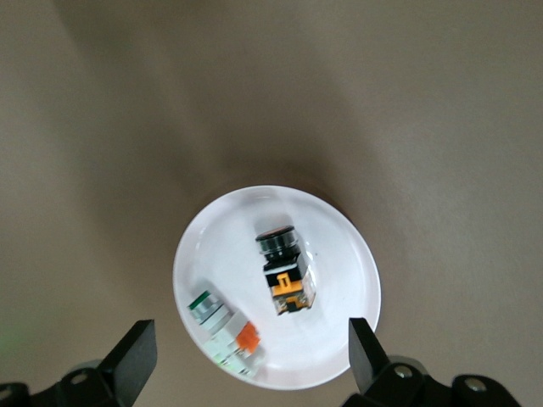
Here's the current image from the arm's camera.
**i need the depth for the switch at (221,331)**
28.1 centimetres

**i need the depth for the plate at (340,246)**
27.4 centimetres

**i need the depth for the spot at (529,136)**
23.7 centimetres

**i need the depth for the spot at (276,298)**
26.2 centimetres

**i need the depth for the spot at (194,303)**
28.8 centimetres

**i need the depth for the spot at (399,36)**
25.0 centimetres

